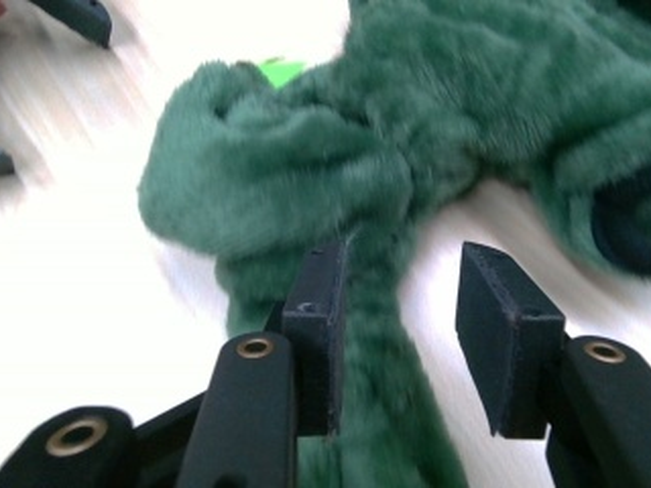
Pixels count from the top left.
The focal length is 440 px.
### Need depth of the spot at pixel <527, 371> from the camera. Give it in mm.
70 millimetres

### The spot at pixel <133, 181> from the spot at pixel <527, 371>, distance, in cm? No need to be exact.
18 centimetres

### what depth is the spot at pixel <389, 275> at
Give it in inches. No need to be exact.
6 inches

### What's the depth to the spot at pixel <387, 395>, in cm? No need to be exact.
11 centimetres

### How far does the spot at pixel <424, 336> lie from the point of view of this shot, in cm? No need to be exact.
15 centimetres

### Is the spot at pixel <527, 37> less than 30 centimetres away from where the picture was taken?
yep

